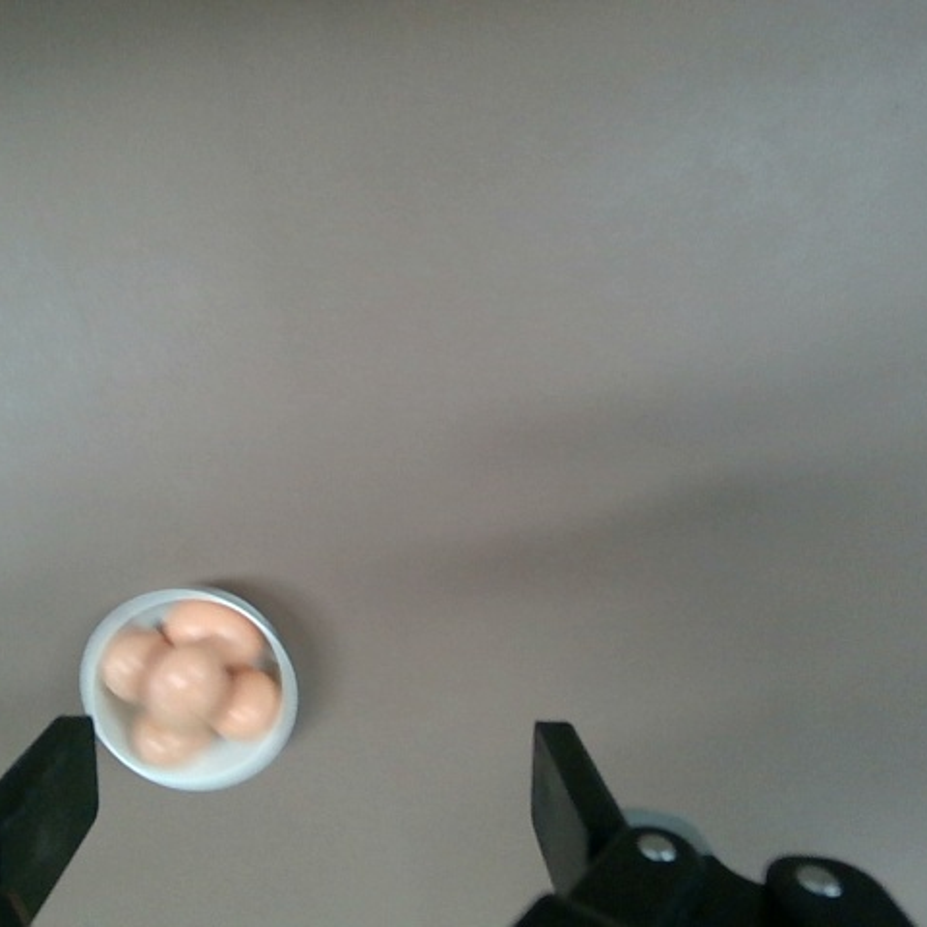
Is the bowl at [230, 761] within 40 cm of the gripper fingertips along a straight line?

yes

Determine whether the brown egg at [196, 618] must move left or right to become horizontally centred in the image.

right

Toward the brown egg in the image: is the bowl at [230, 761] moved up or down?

up

